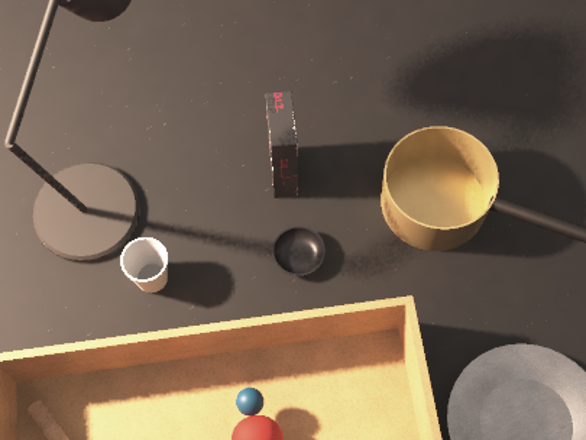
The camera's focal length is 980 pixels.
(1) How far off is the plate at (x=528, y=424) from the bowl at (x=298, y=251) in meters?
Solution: 0.42
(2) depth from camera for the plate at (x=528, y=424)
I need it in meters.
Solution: 1.42
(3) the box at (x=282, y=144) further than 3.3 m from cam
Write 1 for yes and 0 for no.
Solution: 0
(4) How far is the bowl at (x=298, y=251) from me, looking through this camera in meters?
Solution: 1.52
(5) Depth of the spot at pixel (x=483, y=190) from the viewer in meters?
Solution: 1.55
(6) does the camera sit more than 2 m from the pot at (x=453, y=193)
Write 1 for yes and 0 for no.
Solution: 0
